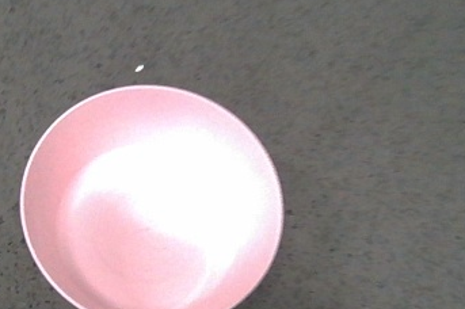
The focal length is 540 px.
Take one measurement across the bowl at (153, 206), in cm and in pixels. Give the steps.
Physical size ≈ 12.0 cm
Edges: (26, 167), (277, 250)
Size in pixels = √((277 − 26)² + (250 − 167)²) = 264 px
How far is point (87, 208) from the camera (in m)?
0.282
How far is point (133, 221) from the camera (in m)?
0.288
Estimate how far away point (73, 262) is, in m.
0.270
